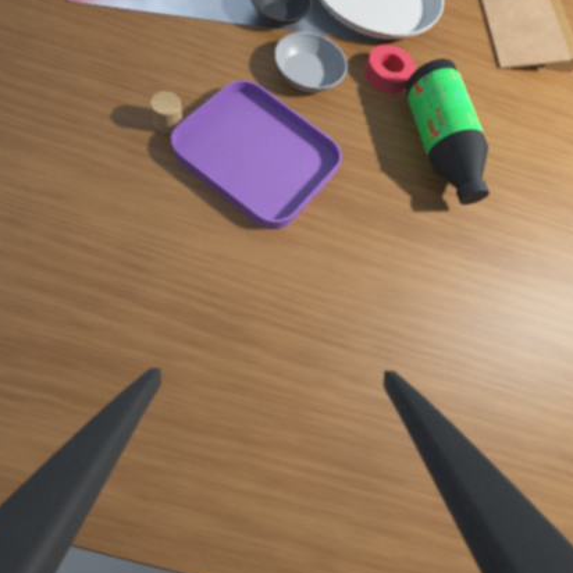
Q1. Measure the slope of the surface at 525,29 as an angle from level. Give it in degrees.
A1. Roughly 17°.

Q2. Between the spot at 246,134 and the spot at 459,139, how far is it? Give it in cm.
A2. Roughly 22.6 centimetres.

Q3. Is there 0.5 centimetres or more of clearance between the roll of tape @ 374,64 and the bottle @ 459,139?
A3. Yes.

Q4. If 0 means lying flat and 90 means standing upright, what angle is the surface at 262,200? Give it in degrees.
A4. Roughly 0°.

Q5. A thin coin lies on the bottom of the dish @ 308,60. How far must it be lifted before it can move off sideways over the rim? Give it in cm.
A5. Roughly 1.8 centimetres.

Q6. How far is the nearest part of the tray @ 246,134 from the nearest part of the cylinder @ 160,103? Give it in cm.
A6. Roughly 0.5 centimetres.

